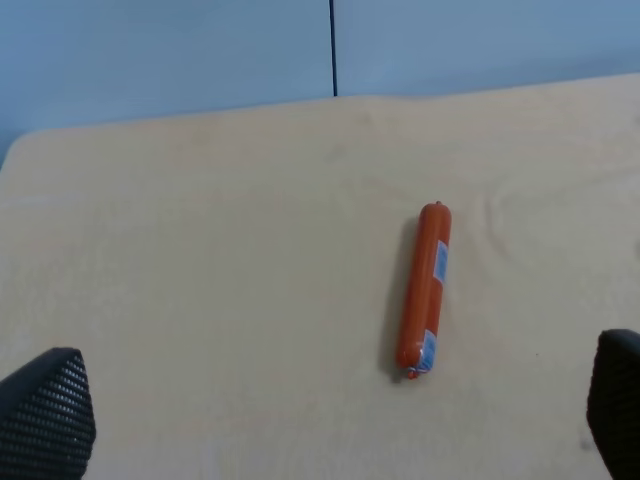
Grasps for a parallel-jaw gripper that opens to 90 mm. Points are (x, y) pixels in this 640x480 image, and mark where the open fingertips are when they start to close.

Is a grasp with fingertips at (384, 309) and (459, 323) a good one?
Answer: Yes

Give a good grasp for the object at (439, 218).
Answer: [[395, 282], [457, 291]]

